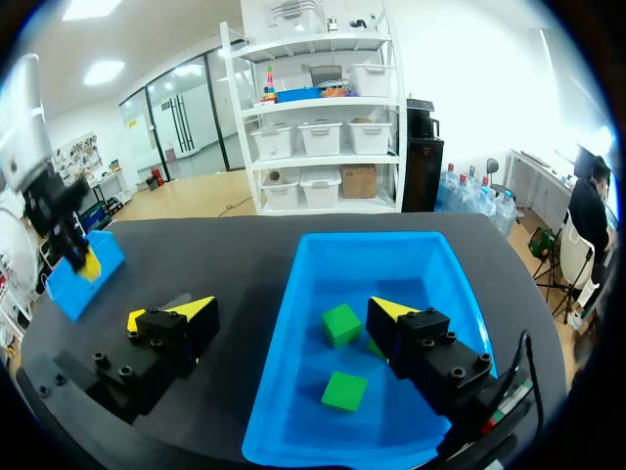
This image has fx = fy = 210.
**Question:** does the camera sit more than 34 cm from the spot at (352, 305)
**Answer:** No.

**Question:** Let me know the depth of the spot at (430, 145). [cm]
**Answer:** 117.9 cm.

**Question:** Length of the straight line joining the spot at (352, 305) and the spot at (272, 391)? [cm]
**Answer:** 14.7 cm.

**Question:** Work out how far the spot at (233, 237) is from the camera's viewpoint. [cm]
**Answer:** 38.0 cm.

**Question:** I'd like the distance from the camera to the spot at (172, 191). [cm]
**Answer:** 291.0 cm.

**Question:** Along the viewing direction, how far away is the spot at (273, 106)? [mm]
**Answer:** 1182 mm.

